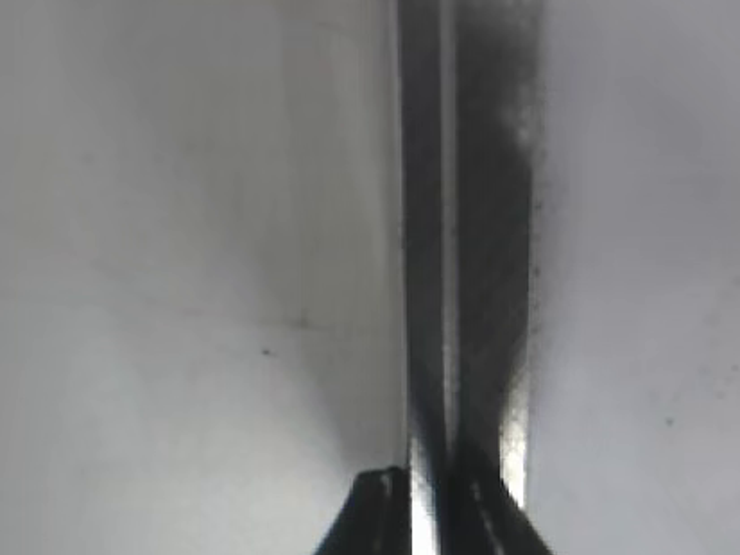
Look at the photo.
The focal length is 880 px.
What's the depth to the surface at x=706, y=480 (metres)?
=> 0.123 m
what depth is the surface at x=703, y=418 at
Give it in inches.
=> 4.7 in
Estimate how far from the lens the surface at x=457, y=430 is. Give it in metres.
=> 0.119 m
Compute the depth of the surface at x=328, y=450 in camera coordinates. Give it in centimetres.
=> 12.3 cm
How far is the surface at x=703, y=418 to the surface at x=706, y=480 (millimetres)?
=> 10 mm
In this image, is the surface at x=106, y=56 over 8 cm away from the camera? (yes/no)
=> Yes
